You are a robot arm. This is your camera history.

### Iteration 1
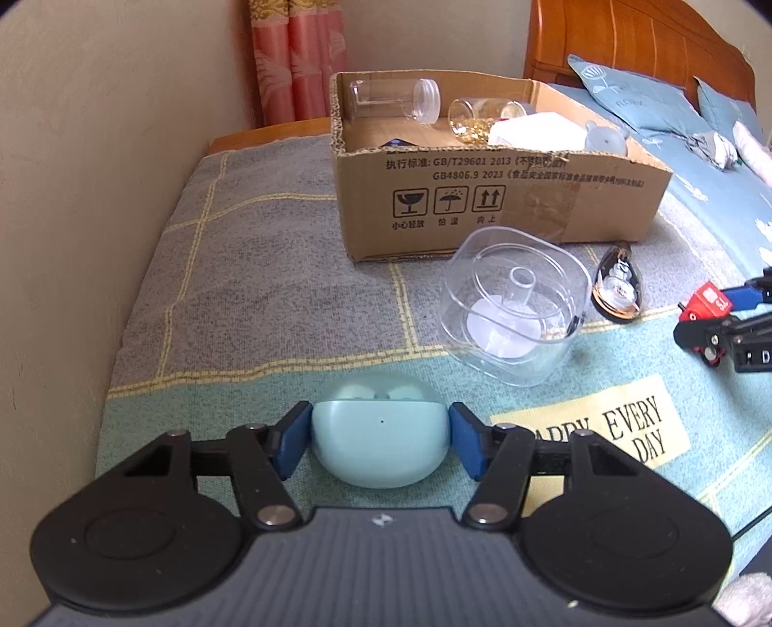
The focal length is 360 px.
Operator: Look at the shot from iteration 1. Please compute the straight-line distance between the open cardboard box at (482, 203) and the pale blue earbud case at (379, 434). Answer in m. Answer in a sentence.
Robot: A straight line from the open cardboard box at (482, 203) to the pale blue earbud case at (379, 434) would be 0.150 m long.

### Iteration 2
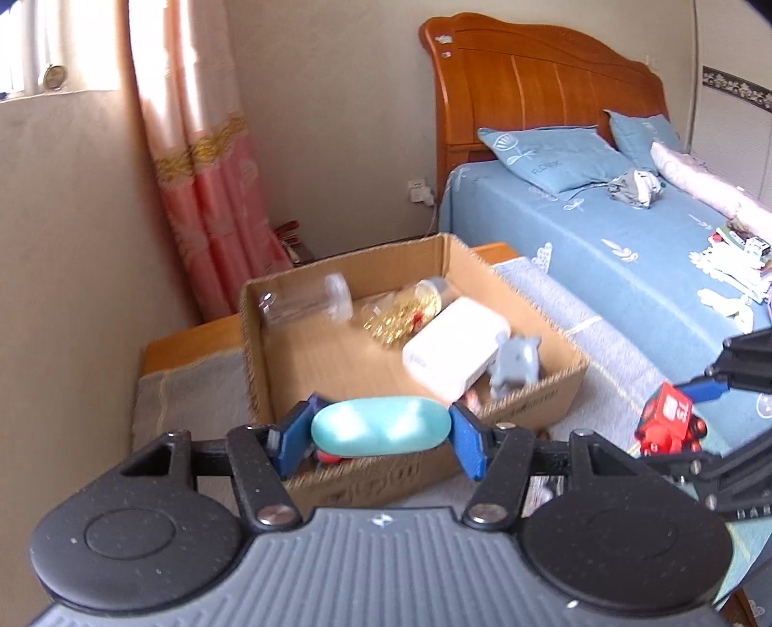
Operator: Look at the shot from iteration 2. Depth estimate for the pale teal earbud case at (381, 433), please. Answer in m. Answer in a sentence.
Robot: Seen from the camera, the pale teal earbud case at (381, 433) lies at a depth of 0.128 m.
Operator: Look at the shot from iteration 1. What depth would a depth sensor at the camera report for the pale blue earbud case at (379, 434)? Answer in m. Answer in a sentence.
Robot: Measured from the camera, the pale blue earbud case at (379, 434) is 0.131 m away.
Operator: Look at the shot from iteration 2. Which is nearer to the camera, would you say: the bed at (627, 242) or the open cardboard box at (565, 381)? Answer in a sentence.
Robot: Out of the bed at (627, 242) and the open cardboard box at (565, 381), closest to the camera is the open cardboard box.
